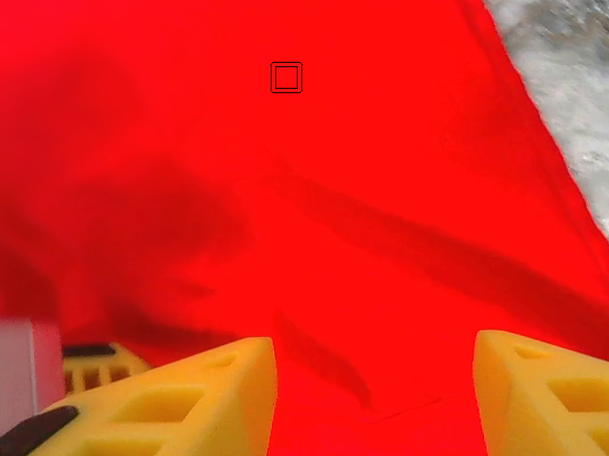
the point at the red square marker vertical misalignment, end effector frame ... 2.1 cm up
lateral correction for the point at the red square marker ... Left
